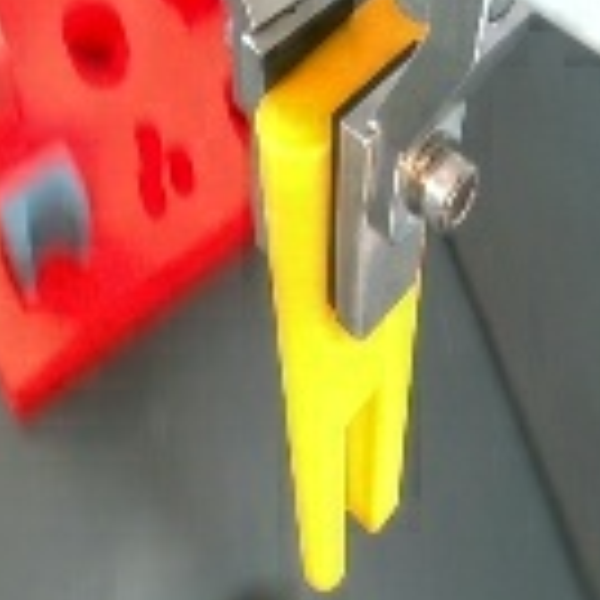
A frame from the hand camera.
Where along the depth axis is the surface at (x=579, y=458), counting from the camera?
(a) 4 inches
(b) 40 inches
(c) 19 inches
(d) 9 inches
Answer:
c
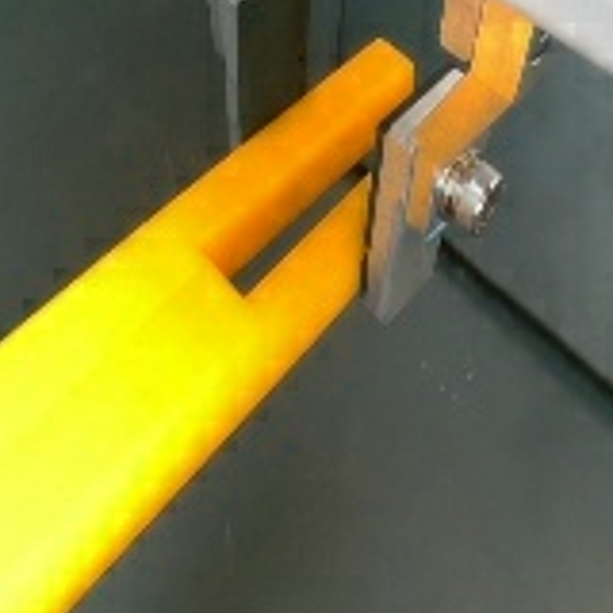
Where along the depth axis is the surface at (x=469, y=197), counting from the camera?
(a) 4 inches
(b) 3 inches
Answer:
a
